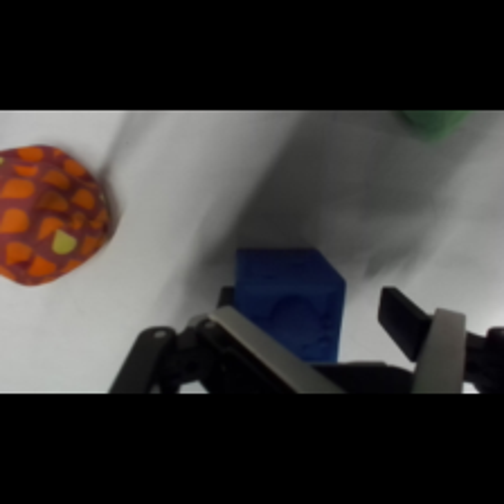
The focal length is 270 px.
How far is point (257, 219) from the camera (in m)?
0.176
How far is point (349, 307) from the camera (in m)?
0.199
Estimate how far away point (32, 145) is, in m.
0.156
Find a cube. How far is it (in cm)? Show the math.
Position in the image: (289, 302)
Endpoints: (234, 300), (342, 307)
Size in the image = sqrt((342 - 234)^2 + (307 - 300)^2) = 108 px
Actual size: about 5.5 cm
Depth = focal length * actual size / size in the image = 270 * 5.5 / 108 = 13.8 cm
